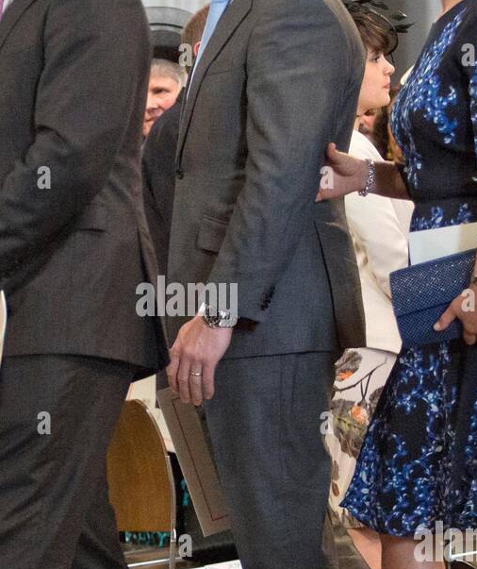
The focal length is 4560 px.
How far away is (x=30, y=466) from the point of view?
722 centimetres

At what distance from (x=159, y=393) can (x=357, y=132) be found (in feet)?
3.82

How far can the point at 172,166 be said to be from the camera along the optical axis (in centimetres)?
1117

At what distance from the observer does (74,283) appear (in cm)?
737

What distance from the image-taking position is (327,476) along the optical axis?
837 centimetres

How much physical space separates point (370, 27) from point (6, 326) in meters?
4.22

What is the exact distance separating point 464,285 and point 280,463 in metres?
0.47

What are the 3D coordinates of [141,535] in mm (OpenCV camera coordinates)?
(-280, 726, 13192)

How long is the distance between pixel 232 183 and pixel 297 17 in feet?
1.13

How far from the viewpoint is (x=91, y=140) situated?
7330 millimetres

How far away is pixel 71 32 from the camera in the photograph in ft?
24.4

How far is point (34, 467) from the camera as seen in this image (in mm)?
7224

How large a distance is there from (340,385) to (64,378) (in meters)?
3.74

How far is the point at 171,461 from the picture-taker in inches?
472

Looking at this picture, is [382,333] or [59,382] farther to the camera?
[382,333]

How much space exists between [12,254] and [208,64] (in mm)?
1482

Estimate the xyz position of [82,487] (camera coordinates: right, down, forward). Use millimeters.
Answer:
(-251, 326, 7318)

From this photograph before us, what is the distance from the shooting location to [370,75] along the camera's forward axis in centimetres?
1148

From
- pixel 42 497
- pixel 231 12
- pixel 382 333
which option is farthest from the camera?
pixel 382 333

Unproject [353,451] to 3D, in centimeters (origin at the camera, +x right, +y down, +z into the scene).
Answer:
(28, 40, 1100)

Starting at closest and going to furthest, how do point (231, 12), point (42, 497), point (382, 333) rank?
point (42, 497)
point (231, 12)
point (382, 333)

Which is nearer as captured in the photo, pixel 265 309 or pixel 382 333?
pixel 265 309

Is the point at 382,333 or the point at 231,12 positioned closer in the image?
the point at 231,12
